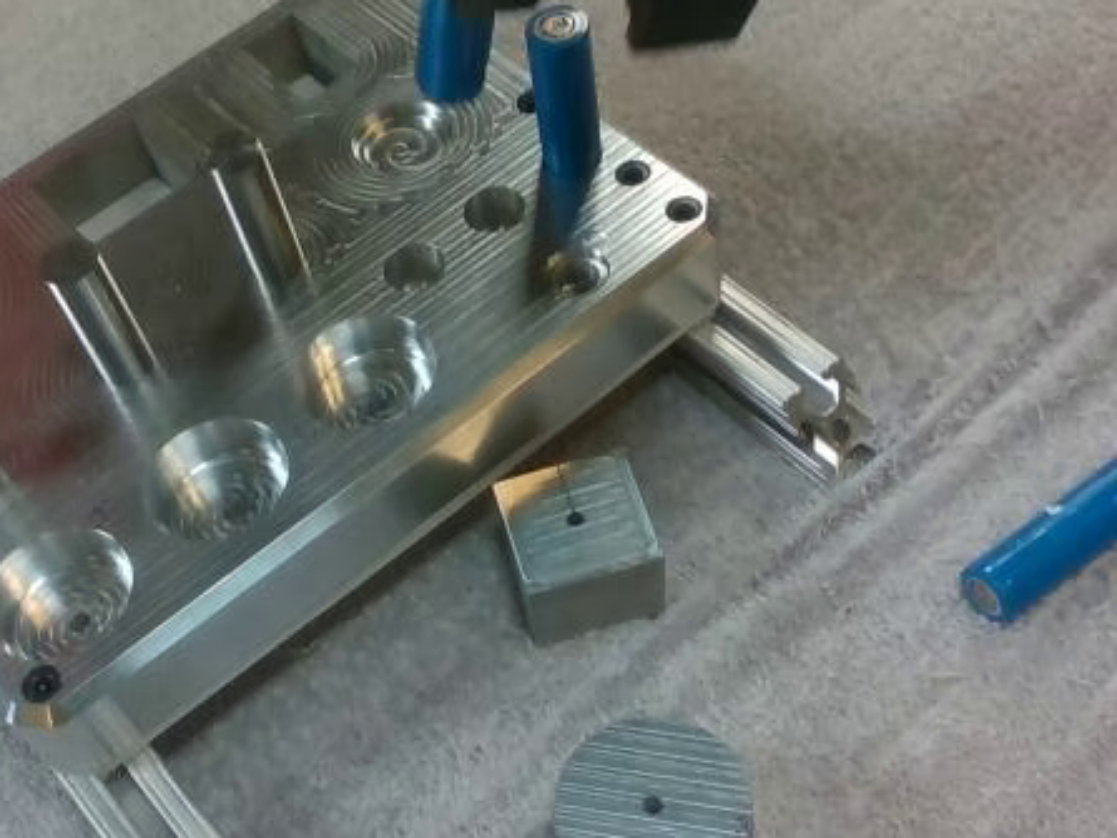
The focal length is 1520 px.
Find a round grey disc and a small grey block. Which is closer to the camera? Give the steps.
Round grey disc: at (653, 796), depth ≈ 38.1 cm
Small grey block: at (581, 540), depth ≈ 42.3 cm
Comparison: 38.1 < 42.3
Closer: round grey disc
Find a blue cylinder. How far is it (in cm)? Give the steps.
Position in the image: (1000, 583)
Edge pixels: (1052, 505), (1093, 559)
Span in the image = √((1093 − 1052)² + (559 − 505)²) = 68 px
Real span ≈ 1.8 cm
Depth = focal length × real span / span in the image = 1520 × 1.8 / 68 = 40.2 cm
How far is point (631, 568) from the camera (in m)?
0.42
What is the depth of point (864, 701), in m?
0.41
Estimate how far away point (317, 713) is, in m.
0.44
